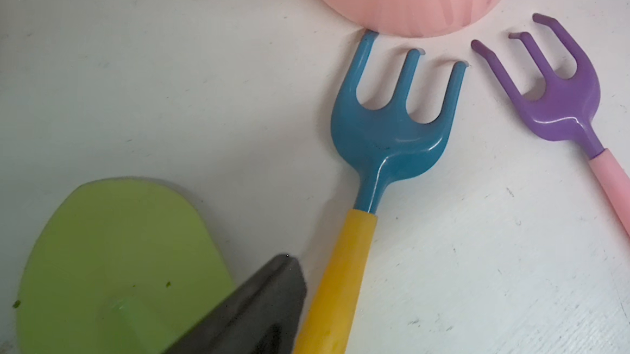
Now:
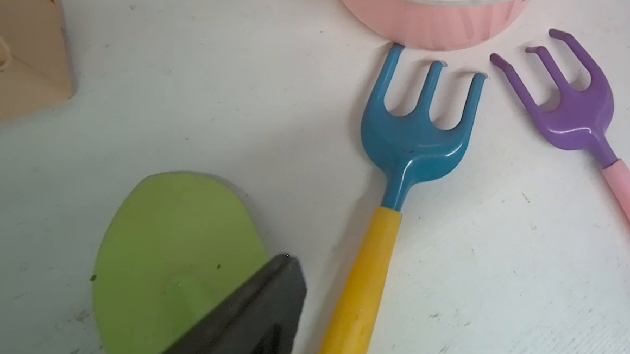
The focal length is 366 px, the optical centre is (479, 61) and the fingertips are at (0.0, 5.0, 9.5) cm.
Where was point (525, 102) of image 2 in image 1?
[509, 91]
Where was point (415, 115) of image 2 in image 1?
[390, 108]
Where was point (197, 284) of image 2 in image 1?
[142, 306]
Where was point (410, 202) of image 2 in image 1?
[386, 202]
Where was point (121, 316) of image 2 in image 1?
[52, 347]
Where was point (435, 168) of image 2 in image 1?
[413, 165]
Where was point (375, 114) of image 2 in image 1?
[347, 107]
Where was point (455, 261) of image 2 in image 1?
[436, 263]
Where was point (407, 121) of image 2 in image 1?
[381, 115]
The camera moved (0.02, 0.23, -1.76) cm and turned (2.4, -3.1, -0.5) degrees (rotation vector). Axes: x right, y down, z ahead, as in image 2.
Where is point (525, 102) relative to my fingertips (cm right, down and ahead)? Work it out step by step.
Match in image 1: (509, 91)
Lens distortion: small
With the camera's turn undone = (509, 91) rotated by (-2.4, 3.1, 0.5) degrees = (529, 107)
Shift in y = 107 − 102 = 5 px, too small to triangulate
Depth ≈ 27.6 cm
Right of the camera ≈ 3.5 cm
Down from the camera ≈ 2.9 cm
From the fingertips = (right, down, depth) − fingertips = (3.5, 2.9, 27.6) − (0.0, 5.0, 9.5) = (3.5, -2.1, 18.1) cm
Between the fingers? no
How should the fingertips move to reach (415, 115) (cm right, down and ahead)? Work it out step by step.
Match in image 1: (390, 108)
Lens distortion: small
With the camera's turn undone = (390, 108) rotated by (-2.4, 3.1, 0.5) degrees = (410, 122)
Shift in y = 122 − 115 = 7 px, too small to triangulate
Depth ≈ 24.2 cm
Right of the camera ≈ -4.3 cm
Down from the camera ≈ 3.4 cm
From the fingertips = (right, down, depth) − fingertips = (-4.3, 3.4, 24.2) − (0.0, 5.0, 9.5) = (-4.3, -1.6, 14.7) cm
Between the fingers? no
